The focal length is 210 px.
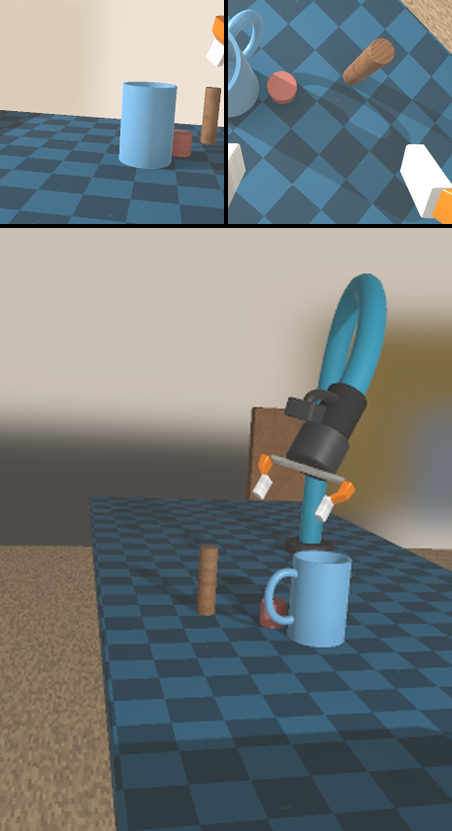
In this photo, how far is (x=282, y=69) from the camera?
24.6 centimetres

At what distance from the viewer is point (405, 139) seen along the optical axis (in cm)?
27.9

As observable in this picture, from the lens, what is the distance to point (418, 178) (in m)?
0.096

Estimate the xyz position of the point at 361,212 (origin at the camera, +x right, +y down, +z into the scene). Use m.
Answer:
(0.027, 0.124, 0.255)

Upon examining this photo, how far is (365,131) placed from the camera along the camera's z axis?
0.266 metres

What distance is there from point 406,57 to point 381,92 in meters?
0.063

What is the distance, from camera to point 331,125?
255mm

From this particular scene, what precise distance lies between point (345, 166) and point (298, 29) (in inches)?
7.16

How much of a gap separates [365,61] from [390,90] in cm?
9.8

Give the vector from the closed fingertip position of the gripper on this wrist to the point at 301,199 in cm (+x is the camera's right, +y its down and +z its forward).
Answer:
(-3.7, 7.8, 12.8)

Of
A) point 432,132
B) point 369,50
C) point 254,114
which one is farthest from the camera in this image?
point 432,132

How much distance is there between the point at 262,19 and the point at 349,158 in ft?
0.664

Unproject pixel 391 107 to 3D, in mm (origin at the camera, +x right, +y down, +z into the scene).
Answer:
(67, -7, 278)

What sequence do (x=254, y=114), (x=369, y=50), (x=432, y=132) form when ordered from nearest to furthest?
1. (x=369, y=50)
2. (x=254, y=114)
3. (x=432, y=132)

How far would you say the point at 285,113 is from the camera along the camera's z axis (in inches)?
9.53

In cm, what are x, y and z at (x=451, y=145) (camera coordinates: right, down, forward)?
(15.3, 4.6, 29.5)

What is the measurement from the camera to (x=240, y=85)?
0.507 ft

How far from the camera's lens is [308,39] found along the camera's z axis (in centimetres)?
25.7

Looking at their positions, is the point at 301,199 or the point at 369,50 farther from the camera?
the point at 301,199

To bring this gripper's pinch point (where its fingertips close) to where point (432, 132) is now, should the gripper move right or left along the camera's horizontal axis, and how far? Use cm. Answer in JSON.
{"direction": "right", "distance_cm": 13.4}

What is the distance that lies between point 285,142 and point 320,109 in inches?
2.29

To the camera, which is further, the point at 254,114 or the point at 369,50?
the point at 254,114

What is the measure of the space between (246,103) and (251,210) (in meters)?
0.121

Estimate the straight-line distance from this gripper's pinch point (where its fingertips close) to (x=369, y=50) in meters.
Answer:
0.111

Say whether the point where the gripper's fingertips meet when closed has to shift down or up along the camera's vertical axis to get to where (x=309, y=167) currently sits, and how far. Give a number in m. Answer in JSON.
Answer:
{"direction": "down", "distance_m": 0.041}

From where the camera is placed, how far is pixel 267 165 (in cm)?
23.2
